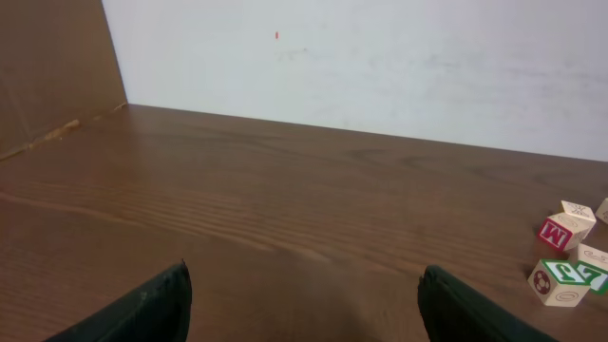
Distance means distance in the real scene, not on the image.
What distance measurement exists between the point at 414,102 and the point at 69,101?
625 mm

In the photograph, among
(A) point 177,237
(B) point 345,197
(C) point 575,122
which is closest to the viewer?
(A) point 177,237

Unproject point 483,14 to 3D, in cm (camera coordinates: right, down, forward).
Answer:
(27.1, -24.1, 46.9)

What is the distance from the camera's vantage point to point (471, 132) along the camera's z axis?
1.824 ft

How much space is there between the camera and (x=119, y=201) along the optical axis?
0.389 metres

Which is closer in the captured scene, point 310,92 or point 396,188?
point 396,188

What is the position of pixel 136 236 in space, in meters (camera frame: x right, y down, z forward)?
(-0.188, 0.071, 0.338)

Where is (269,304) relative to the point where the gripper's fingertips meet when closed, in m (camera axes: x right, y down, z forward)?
(-0.032, 0.085, 0.179)

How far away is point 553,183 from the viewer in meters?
0.466

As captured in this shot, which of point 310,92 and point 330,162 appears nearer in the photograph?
point 330,162

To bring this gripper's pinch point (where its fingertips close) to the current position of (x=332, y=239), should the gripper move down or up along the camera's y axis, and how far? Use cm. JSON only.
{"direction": "down", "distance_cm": 4.3}

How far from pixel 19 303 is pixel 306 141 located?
41.8cm

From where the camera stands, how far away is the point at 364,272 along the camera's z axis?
311 mm

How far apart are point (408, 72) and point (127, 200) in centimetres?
47.5

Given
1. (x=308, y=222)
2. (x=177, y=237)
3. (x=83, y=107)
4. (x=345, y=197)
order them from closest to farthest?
(x=177, y=237)
(x=308, y=222)
(x=345, y=197)
(x=83, y=107)

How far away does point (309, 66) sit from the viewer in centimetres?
55.9

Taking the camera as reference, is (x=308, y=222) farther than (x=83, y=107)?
No

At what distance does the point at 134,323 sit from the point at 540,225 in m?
0.459

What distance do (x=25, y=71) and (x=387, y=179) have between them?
58.8 cm

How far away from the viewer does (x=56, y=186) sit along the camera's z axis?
0.411m

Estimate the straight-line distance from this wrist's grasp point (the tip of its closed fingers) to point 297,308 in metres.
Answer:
0.198

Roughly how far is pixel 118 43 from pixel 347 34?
46.3 centimetres

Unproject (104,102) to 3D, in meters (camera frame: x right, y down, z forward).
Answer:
(-0.414, -0.142, 0.625)

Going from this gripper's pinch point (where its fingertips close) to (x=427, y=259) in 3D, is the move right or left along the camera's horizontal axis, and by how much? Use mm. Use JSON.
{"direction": "right", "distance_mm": 130}

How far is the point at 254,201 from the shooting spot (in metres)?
0.400

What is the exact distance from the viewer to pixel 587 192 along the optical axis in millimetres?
449

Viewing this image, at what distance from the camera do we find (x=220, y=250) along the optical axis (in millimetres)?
327
